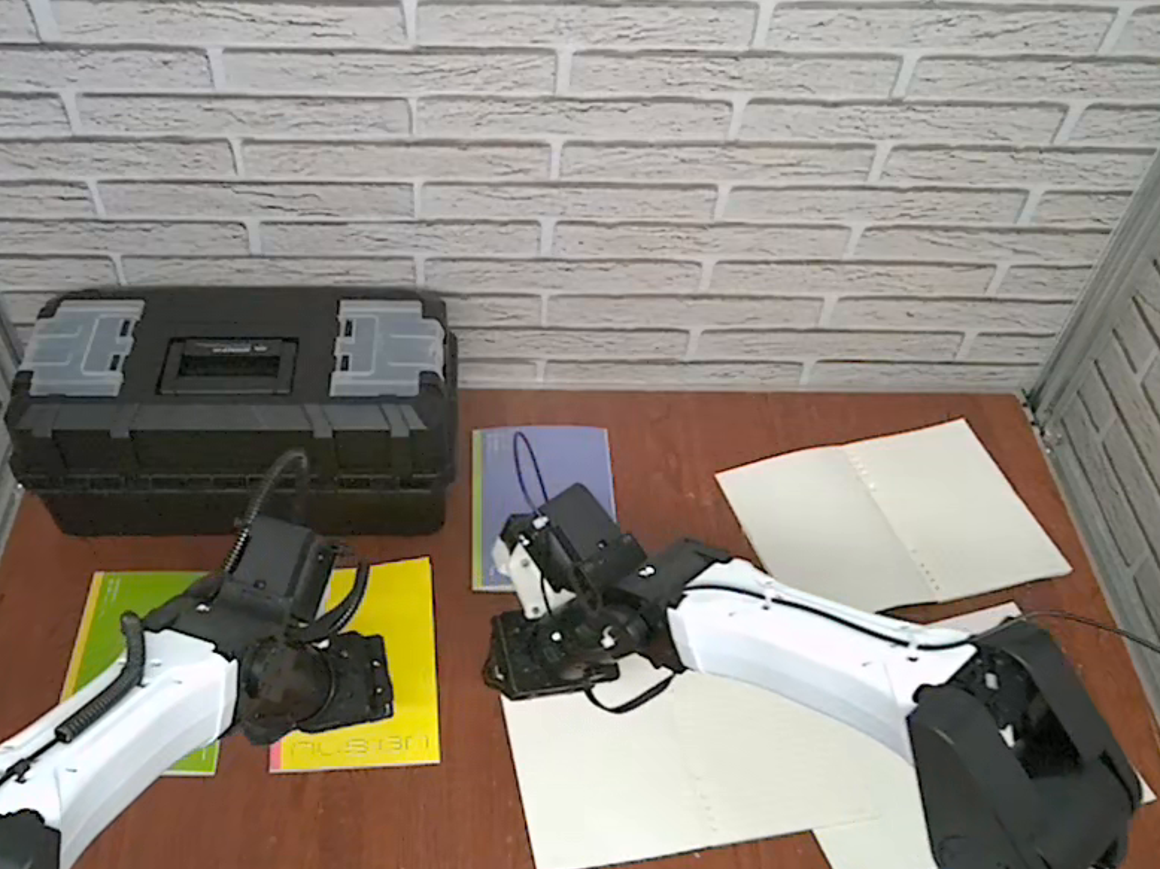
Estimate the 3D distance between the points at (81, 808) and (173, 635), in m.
0.147
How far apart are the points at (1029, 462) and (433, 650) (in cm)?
69.0
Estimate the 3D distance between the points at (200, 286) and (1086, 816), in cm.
95.4
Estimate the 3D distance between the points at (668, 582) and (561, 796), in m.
0.321
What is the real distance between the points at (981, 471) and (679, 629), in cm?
66.0
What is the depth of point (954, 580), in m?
1.072
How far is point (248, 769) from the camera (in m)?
0.942
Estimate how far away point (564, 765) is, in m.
0.947
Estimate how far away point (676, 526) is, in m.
1.130
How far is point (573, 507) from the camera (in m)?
0.755
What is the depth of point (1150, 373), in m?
1.100
